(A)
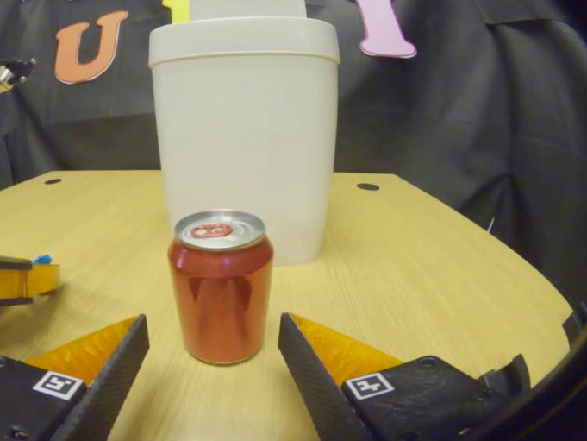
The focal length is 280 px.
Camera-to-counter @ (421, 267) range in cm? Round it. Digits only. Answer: 33
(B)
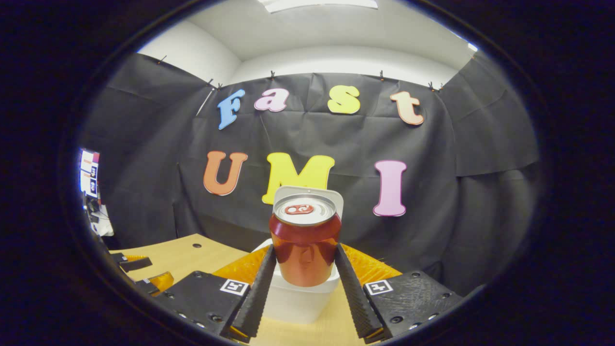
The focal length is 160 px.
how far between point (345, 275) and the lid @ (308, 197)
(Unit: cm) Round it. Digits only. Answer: 8
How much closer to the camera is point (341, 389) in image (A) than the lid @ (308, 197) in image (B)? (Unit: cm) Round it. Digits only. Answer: 5
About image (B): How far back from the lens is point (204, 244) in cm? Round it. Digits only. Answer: 69
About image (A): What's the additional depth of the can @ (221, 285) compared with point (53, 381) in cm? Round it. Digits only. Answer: 10
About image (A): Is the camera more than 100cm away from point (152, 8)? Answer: No.
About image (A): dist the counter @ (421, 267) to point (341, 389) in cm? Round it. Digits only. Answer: 29
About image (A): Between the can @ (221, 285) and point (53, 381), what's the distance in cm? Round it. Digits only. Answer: 11
